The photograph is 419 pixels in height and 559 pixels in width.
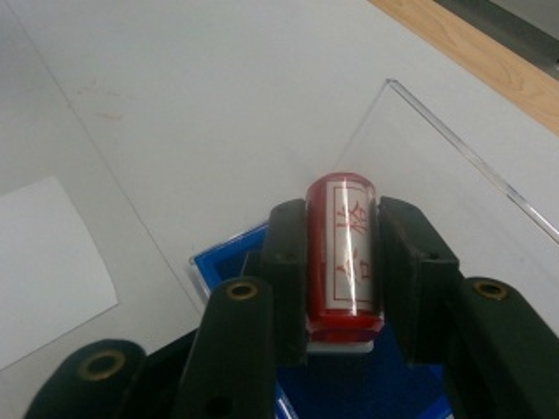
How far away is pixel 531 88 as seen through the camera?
34.7 centimetres

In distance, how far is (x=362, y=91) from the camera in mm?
310

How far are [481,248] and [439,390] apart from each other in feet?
0.29

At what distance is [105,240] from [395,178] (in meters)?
0.17

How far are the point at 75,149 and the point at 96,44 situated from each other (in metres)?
0.12

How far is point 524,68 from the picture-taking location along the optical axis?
0.36 m

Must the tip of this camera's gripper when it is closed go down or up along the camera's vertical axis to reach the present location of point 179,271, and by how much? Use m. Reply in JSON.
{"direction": "down", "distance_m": 0.029}

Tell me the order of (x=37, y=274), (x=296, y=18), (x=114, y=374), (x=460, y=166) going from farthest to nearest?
1. (x=296, y=18)
2. (x=37, y=274)
3. (x=460, y=166)
4. (x=114, y=374)

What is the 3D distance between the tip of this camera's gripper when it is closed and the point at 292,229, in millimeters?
26

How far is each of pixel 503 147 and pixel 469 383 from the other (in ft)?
0.88

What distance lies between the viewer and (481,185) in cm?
17.6

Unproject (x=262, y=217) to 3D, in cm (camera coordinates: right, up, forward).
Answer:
(-1.0, -0.5, 24.3)

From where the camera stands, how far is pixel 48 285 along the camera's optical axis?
8.57 inches

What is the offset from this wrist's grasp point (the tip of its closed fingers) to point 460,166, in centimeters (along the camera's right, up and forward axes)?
(6.9, 2.7, 6.3)

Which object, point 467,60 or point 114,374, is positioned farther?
point 467,60

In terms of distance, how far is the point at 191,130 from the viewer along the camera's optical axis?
283mm

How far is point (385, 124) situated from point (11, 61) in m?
0.30

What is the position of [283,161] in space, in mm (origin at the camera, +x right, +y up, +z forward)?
(4, 34, 268)

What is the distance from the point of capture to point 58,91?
301 mm

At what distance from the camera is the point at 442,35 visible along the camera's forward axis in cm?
38.7

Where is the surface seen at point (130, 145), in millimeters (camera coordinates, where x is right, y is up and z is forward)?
(-104, 45, 274)

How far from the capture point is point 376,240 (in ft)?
0.30

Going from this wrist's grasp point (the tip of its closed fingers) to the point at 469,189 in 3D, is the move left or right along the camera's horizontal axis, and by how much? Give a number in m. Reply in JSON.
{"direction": "right", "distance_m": 0.077}

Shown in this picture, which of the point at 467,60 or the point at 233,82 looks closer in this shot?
the point at 233,82

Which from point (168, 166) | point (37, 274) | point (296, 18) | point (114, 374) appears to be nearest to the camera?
point (114, 374)

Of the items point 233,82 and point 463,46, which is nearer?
point 233,82

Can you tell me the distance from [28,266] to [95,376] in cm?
20.2
